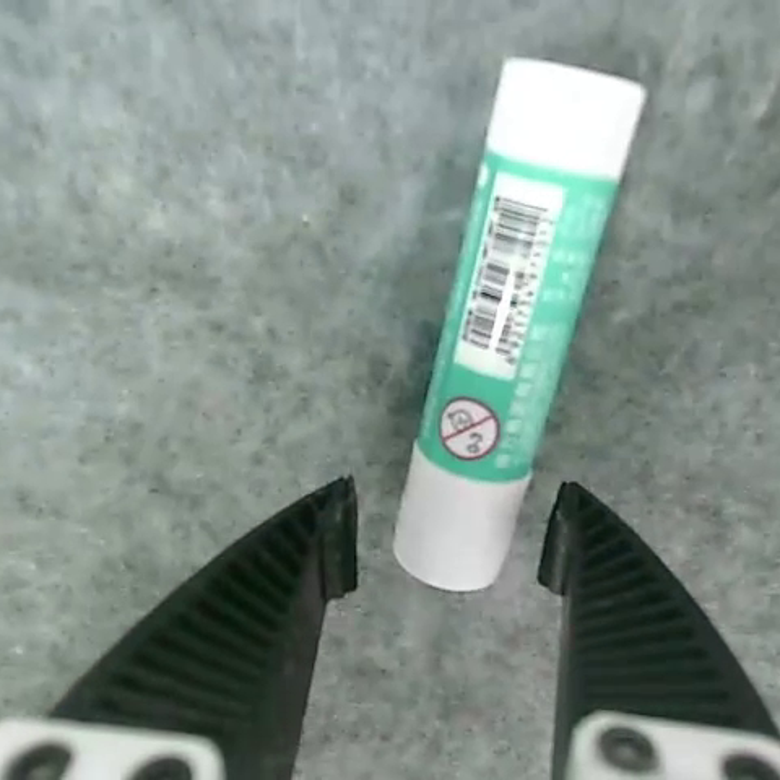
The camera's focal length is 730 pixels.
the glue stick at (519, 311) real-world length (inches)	3
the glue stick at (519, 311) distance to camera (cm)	11
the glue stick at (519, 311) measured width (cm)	2
